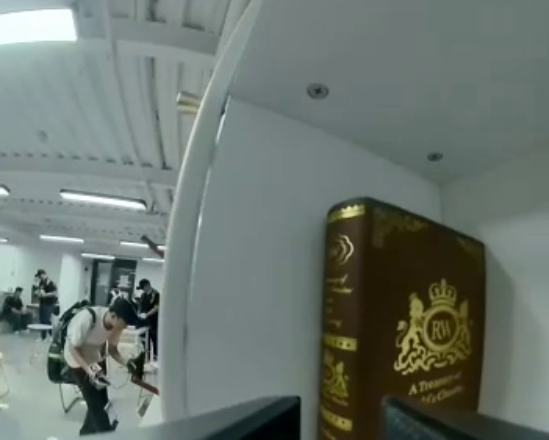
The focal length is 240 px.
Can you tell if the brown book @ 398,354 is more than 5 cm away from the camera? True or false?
True
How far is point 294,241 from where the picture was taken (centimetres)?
About 15.8 cm from the camera.
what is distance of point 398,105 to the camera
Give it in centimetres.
About 15.2 cm from the camera.
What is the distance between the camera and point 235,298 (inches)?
Point 235,298 sits about 5.4 in away.
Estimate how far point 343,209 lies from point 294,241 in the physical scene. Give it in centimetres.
The distance is about 3.9 cm.
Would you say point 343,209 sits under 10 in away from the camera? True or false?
True
